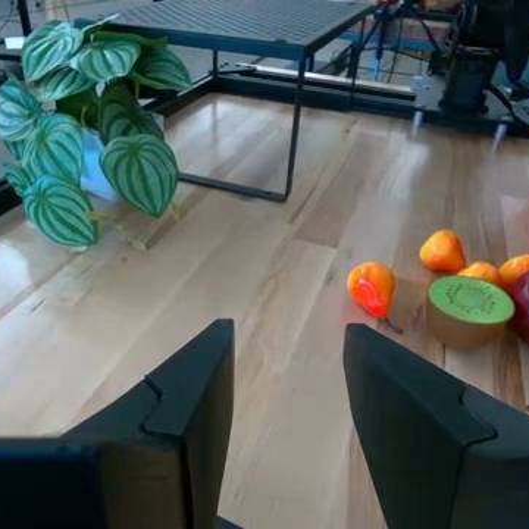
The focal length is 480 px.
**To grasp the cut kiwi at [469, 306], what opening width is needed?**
Approximately 4.8cm.

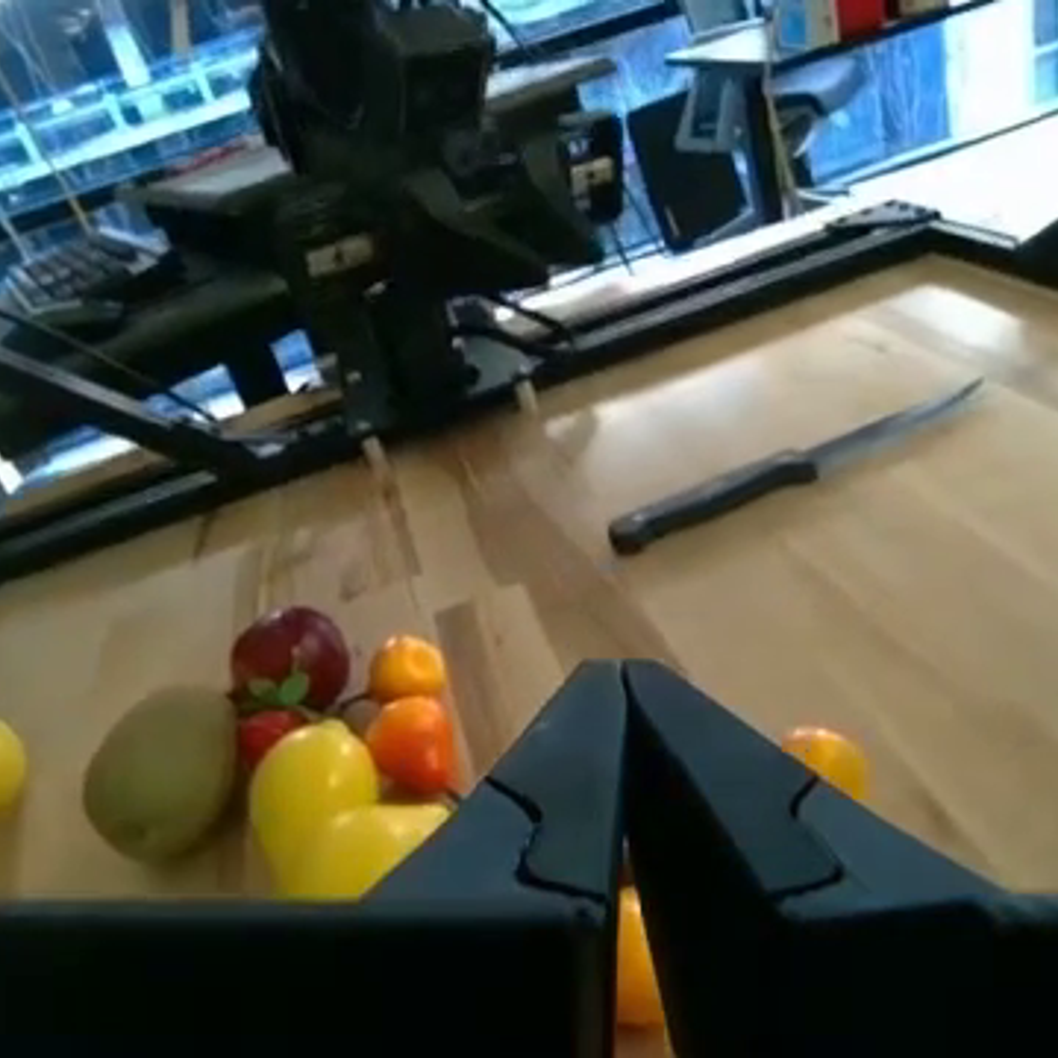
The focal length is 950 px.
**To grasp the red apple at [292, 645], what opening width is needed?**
Approximately 4.6cm.

